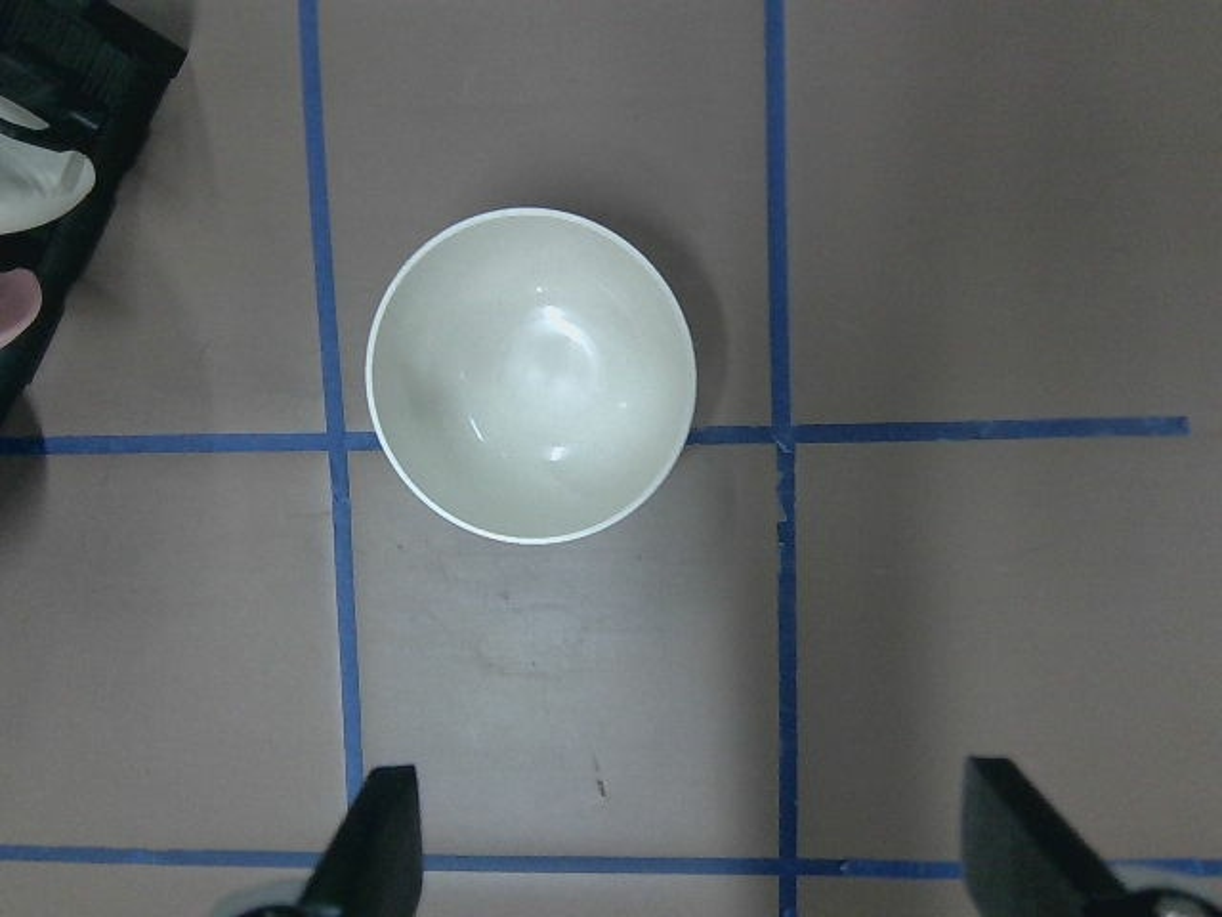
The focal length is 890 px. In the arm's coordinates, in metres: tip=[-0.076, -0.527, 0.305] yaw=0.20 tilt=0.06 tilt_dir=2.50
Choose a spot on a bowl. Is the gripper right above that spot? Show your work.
Bowl: at (531, 362)
Spot straight below the gripper: (669, 530)
Gap right in the picture ~ -0.071 m
Gap up in the picture ~ 0.091 m
Picture right, in the arm's axes = (cos(yaw), sin(yaw)) = (cos(0.20), sin(0.20)) = (0.980, 0.199)
Picture up, in the arm's axes = (-sin(yaw), cos(yaw)) = (-0.199, 0.980)
Move = gap right * picture right + gap up * picture up = -0.071 * (0.980, 0.199) + 0.091 * (-0.199, 0.980) = (-0.088, 0.075) m
New position = tip + move = (-0.076, -0.527) + (-0.088, 0.075) = (-0.164, -0.452) m
Distance to move = sqrt((-0.088)**2 + 0.075**2) = 0.116 m
Lined up (within 0.02 m)? 0.116 >= 0.02, so no
